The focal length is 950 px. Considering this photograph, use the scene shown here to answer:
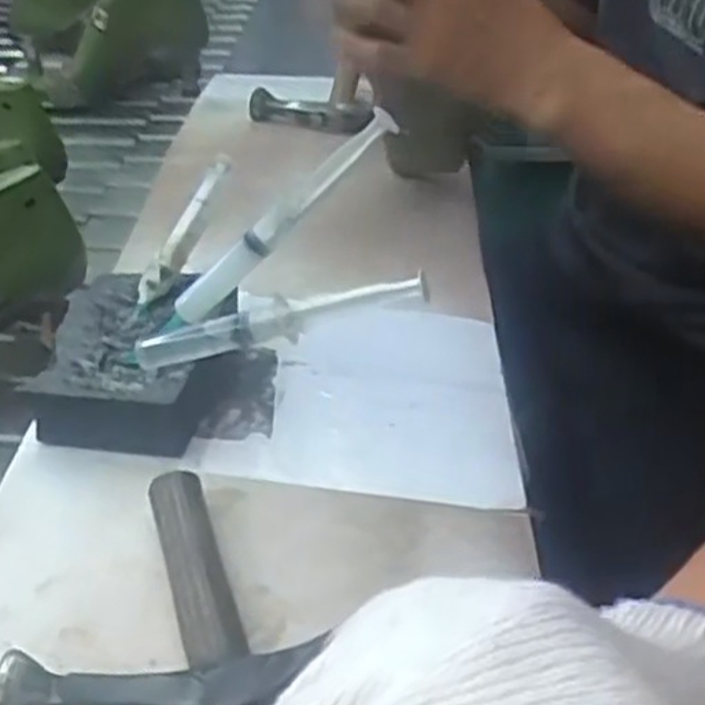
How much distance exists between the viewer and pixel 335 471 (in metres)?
0.465

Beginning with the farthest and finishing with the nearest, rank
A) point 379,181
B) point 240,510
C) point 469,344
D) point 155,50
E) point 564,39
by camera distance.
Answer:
point 155,50, point 379,181, point 564,39, point 469,344, point 240,510

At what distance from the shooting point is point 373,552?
42.2 cm

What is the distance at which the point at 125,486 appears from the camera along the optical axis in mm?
445

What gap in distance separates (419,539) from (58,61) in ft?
3.063

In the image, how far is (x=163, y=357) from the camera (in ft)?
1.574

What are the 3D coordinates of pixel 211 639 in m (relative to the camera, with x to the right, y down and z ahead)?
(-0.052, 0.105, 0.346)

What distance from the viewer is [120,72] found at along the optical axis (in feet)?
3.641

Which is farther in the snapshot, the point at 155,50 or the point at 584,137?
the point at 155,50

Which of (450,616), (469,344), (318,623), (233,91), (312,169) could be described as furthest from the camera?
(233,91)

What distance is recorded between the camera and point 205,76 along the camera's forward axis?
1193 millimetres

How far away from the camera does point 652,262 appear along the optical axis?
2.698 ft

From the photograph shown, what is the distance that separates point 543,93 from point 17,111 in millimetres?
407

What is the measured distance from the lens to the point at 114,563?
40.7cm

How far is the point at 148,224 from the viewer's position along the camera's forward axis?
0.733 m

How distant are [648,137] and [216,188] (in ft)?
0.932

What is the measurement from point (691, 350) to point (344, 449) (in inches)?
20.99

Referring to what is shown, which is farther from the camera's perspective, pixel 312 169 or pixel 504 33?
pixel 312 169

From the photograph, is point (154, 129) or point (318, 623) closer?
point (318, 623)

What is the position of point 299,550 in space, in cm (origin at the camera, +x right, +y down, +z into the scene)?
(-2.3, 8.7, 41.8)

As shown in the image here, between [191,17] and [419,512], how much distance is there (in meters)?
0.846

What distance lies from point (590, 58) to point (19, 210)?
0.376 m

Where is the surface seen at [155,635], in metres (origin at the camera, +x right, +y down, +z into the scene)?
(-0.078, 0.112, 0.373)
